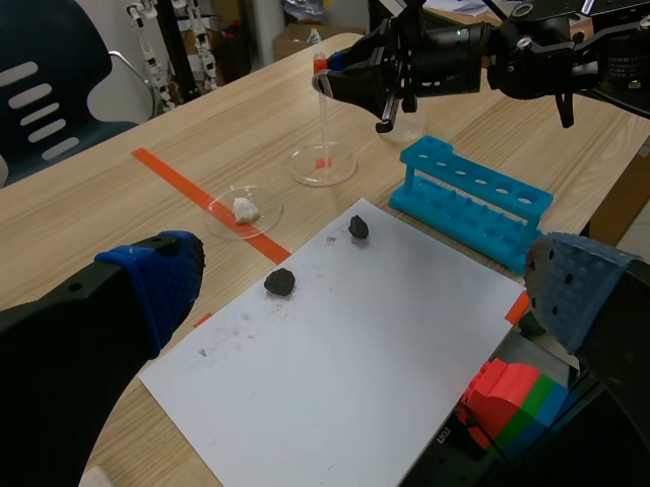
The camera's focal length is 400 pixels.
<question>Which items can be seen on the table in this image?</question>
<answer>Clear dishes, blue rack, dropper, white paper, dark lumps, orange tape</answer>
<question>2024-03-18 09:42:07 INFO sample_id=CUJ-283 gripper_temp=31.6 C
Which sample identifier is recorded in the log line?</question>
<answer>CUJ-283</answer>
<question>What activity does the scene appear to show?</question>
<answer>A robot handling laboratory items</answer>
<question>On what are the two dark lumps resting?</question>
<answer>The two dark lumps are resting on the sheet of white paper.</answer>
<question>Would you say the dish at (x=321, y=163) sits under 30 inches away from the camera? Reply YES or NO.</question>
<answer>YES</answer>
